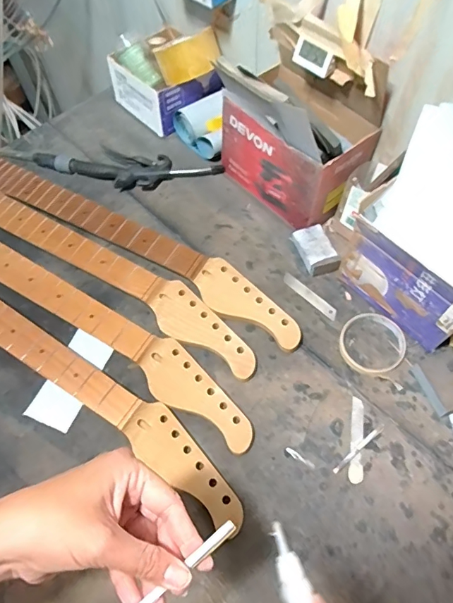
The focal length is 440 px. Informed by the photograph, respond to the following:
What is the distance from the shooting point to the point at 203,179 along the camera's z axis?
0.74 meters

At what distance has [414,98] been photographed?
0.54 m

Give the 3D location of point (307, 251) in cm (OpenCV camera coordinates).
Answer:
(11.7, -7.2, 64.1)

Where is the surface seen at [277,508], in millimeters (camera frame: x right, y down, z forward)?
(59, 240, 514)

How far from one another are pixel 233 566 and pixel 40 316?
1.359 feet

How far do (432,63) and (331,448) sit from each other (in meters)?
0.46

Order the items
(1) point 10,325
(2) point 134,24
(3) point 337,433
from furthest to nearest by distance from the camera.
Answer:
1. (2) point 134,24
2. (1) point 10,325
3. (3) point 337,433

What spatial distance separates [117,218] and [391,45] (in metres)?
0.44

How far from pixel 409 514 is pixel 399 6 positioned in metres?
0.57

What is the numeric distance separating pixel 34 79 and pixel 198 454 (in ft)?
4.87

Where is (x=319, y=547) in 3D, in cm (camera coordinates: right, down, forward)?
(10.4, 27.6, 49.5)

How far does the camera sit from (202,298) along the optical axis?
0.63 m

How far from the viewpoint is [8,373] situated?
1.958 ft

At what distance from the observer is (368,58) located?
504mm

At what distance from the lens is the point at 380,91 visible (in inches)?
21.50

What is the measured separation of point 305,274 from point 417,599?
0.41 meters

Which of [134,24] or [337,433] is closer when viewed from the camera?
[337,433]

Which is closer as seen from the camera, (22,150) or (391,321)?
(391,321)

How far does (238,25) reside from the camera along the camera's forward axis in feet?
2.28

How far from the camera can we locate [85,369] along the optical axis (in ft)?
1.89

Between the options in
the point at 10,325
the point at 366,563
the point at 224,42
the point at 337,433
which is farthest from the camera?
the point at 224,42

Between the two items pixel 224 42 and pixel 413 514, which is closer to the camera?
pixel 413 514

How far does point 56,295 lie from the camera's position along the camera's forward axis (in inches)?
24.62
